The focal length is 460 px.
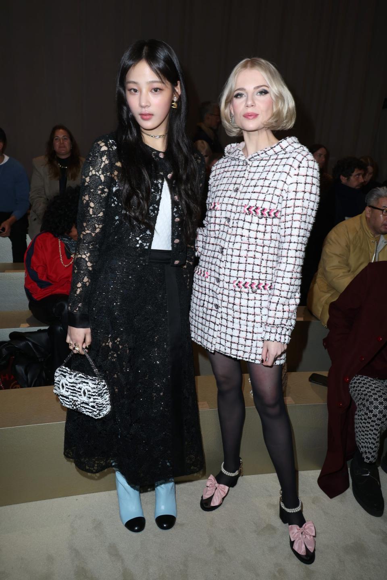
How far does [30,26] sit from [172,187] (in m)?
6.38

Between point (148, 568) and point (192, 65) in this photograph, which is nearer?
point (148, 568)

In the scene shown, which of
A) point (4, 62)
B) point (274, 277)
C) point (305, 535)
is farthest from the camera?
point (4, 62)

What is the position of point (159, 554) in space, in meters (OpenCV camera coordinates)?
(-0.12, 0.95, 1.65)

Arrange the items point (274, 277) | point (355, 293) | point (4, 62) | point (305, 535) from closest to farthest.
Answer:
point (274, 277) → point (305, 535) → point (355, 293) → point (4, 62)

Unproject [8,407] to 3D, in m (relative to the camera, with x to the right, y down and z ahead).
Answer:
(-0.75, 0.48, 1.87)

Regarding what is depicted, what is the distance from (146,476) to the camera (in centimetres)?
164

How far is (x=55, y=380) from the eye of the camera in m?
1.50

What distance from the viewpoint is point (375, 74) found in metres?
8.51

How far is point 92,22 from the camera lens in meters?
6.67

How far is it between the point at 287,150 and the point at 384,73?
8588 millimetres

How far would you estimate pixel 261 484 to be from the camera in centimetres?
205

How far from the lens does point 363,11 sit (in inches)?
314

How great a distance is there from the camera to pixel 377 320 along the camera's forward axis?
1873mm

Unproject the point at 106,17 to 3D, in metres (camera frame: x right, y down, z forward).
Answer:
(-1.26, -3.96, 6.69)

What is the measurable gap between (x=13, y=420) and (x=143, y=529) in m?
0.65

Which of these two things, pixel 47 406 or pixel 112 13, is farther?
pixel 112 13

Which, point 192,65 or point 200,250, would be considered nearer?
point 200,250

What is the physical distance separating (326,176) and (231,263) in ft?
9.87

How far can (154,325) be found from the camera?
1.55 meters

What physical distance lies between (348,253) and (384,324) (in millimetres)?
924

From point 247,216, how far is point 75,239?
1463mm

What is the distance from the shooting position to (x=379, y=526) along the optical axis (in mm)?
1859
